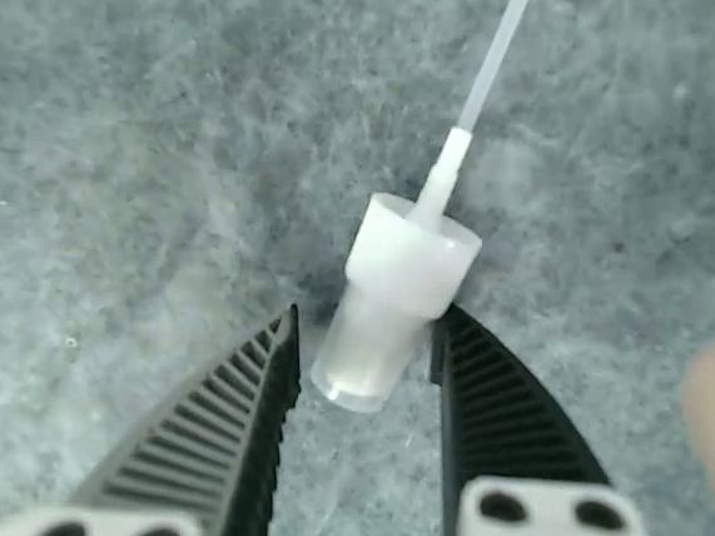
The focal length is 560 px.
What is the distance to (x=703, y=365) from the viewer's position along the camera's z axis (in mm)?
137

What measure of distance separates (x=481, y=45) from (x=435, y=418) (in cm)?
8.5

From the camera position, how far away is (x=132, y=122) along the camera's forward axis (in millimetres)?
122

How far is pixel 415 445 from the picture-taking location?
140 millimetres

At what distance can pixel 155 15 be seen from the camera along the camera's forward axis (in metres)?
0.11

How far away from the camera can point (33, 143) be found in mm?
124

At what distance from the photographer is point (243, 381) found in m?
0.10

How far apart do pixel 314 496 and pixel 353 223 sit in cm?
7.1

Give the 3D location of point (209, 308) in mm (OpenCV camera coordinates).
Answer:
(-34, 9, 131)

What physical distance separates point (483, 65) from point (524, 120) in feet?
0.05

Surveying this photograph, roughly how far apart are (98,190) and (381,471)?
9.4cm

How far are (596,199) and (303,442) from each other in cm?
8.9

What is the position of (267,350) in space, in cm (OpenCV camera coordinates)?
(-1.8, 1.7, 11.5)

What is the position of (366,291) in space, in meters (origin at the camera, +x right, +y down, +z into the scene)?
(0.002, 0.005, 0.116)

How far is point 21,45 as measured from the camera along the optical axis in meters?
0.12

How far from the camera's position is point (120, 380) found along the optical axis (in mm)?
140

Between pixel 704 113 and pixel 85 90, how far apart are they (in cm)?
12.9

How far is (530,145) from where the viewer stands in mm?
121
